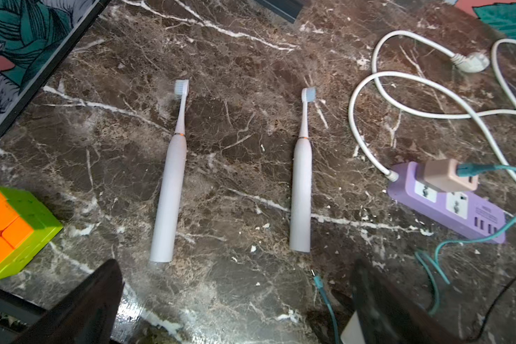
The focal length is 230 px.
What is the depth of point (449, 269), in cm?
32.9
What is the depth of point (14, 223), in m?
0.206
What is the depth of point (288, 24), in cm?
39.8
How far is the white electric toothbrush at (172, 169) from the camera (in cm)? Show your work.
True size ≈ 20.8 cm
Edges: (160, 262), (185, 80)
Size in pixels = √((185 - 160)² + (262 - 80)²) = 184 px
Depth = focal length · true size / size in pixels = 230 · 20.8 / 184 = 26.0 cm
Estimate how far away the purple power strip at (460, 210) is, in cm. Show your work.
True size ≈ 15.2 cm
Edges: (398, 177), (497, 230)
Size in pixels = √((497 - 398)² + (230 - 177)²) = 112 px
Depth = focal length · true size / size in pixels = 230 · 15.2 / 112 = 31.2 cm
